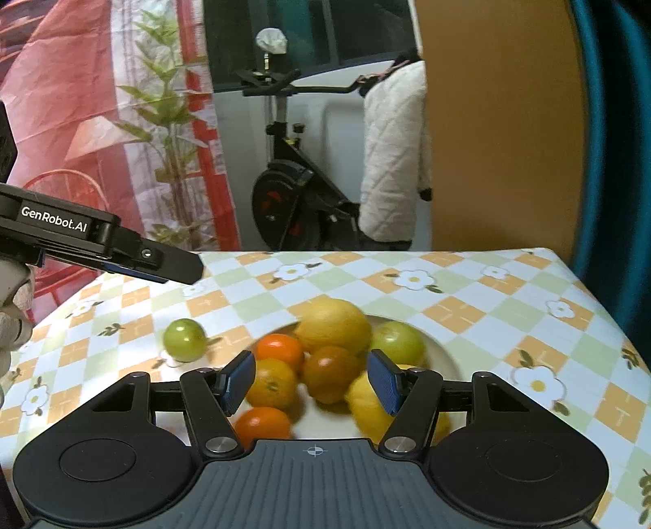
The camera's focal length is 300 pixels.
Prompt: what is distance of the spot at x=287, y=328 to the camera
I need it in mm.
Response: 291 mm

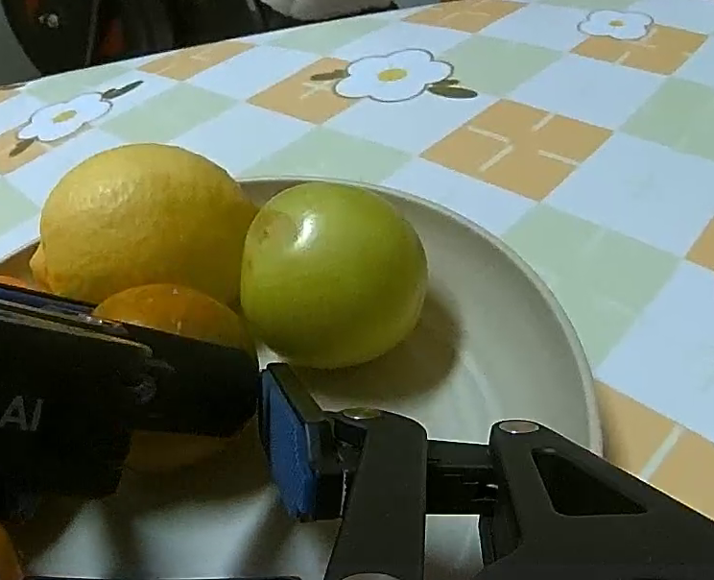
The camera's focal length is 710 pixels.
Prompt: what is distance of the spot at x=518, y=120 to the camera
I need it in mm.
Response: 280 mm

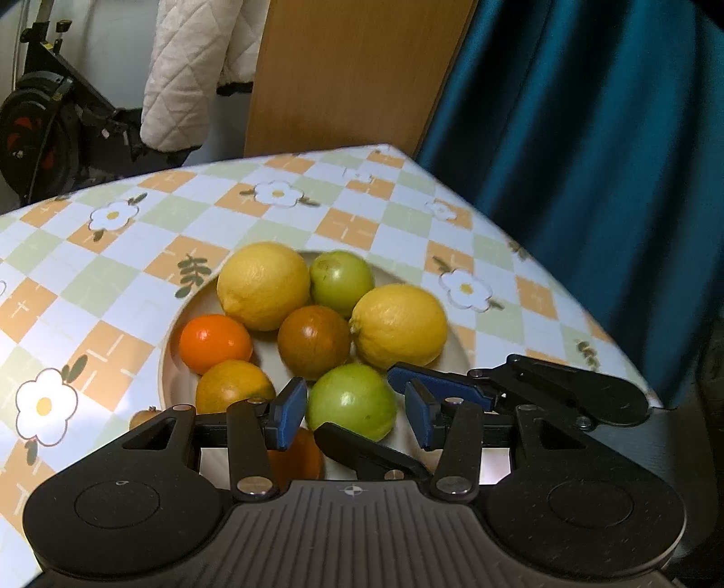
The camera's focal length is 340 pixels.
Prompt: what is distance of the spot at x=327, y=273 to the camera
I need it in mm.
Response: 221 mm

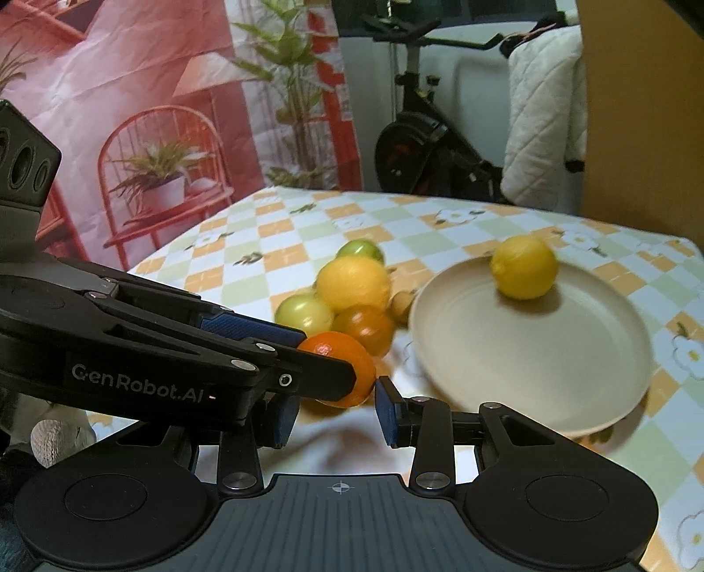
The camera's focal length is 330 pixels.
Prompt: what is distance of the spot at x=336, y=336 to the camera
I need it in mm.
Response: 145 mm

